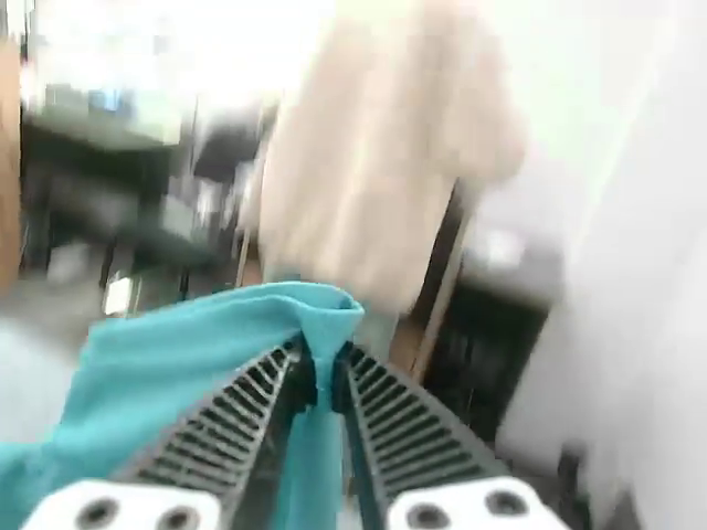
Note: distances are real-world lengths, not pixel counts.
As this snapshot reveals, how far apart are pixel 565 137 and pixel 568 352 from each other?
0.72m

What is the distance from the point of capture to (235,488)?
80 mm

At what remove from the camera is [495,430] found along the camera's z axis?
6.125 ft

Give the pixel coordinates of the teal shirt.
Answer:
(178, 387)

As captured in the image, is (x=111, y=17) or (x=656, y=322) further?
(x=111, y=17)

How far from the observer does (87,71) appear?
87.87 inches

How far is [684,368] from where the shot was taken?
125.8cm

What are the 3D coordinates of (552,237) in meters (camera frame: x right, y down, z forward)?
(0.697, -0.070, 1.708)

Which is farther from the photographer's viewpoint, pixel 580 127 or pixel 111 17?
pixel 111 17

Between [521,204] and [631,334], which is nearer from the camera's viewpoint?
[631,334]

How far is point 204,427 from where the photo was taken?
92mm

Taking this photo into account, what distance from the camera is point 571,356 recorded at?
1716 millimetres

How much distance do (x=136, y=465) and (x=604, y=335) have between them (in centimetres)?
176.3

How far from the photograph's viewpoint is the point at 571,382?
1718mm

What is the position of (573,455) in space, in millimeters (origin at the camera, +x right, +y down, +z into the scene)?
(770, 671, 1716)

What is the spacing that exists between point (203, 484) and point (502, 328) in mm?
1709

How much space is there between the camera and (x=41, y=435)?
0.52 meters

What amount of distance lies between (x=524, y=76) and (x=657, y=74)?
0.38 metres
